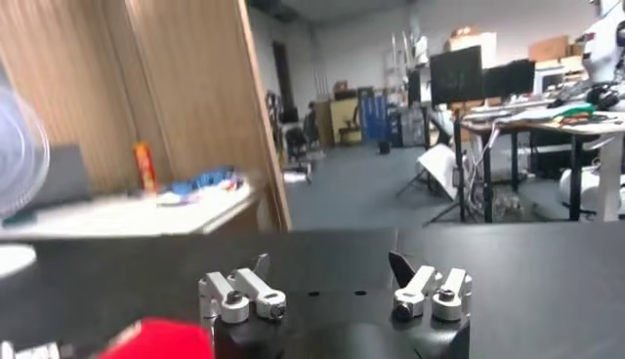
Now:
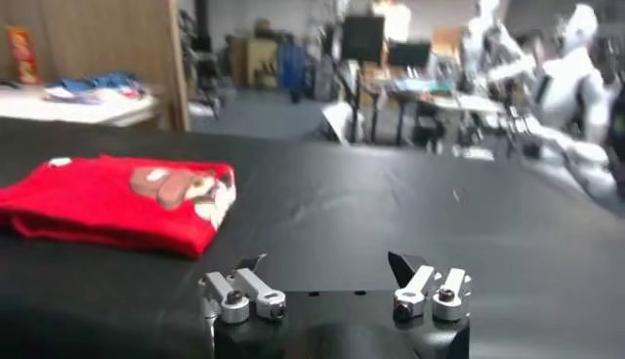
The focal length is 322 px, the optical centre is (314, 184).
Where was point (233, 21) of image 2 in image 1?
[315, 89]
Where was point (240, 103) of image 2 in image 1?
[330, 164]
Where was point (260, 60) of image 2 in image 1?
[343, 119]
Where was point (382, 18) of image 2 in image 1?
[478, 48]
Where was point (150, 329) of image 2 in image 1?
out of view
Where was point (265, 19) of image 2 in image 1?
[342, 80]
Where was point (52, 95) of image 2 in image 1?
[161, 203]
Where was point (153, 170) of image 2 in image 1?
hidden
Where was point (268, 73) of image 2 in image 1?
[352, 129]
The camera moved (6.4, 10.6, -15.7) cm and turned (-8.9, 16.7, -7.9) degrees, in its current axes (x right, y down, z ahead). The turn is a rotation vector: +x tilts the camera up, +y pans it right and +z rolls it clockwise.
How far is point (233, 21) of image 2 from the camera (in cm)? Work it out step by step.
In image 1: (315, 89)
Lens distortion: small
Corrected for the turn = (315, 89) rotated by (8.9, -16.7, 7.9) degrees = (234, 21)
Shift in x = 234 − 233 = 1 px, too small to triangulate
Depth ≈ 679.0 cm
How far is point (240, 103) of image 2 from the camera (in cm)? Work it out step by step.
In image 1: (330, 164)
Lens distortion: small
Corrected for the turn = (330, 164) rotated by (8.9, -16.7, 7.9) degrees = (240, 107)
Shift in y = 107 − 103 = 4 px, too small to triangulate
Depth ≈ 562.3 cm
